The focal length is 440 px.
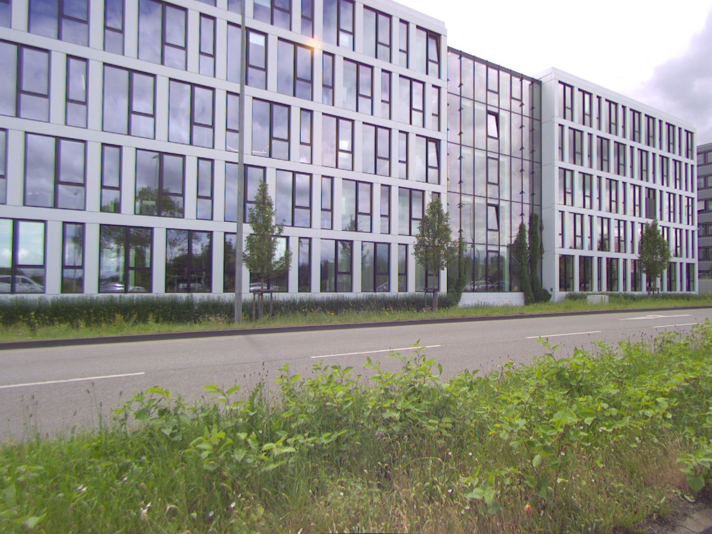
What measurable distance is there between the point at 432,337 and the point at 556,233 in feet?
99.9

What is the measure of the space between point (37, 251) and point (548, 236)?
34046mm

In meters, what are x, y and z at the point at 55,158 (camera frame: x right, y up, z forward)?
(-12.90, 4.49, 19.35)

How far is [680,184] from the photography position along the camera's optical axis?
46.7 metres

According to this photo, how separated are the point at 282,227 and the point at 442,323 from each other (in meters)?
13.5

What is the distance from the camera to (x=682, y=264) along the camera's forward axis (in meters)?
46.5

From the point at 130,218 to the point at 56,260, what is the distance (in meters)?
3.35

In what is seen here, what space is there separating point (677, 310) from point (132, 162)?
24635 millimetres

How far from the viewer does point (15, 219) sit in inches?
732

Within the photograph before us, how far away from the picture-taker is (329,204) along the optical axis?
25840 millimetres

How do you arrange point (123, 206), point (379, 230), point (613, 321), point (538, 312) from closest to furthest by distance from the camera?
point (613, 321), point (538, 312), point (123, 206), point (379, 230)

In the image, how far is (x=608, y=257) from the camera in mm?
39920

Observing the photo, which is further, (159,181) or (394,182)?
(394,182)

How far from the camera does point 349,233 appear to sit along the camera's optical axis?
2618cm

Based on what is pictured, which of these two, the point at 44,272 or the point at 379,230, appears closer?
the point at 44,272

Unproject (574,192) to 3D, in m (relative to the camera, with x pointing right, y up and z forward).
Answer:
(18.82, 6.16, 37.19)

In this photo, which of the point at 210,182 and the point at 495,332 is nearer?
the point at 495,332

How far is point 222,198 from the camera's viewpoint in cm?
2261

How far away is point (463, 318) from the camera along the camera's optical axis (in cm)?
1421

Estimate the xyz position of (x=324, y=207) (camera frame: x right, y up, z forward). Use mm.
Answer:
(-1824, 3345, 25612)

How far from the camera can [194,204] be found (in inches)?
866

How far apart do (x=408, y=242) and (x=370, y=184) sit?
14.5 feet

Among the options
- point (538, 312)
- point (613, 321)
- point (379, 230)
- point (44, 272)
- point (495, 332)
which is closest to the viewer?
point (495, 332)
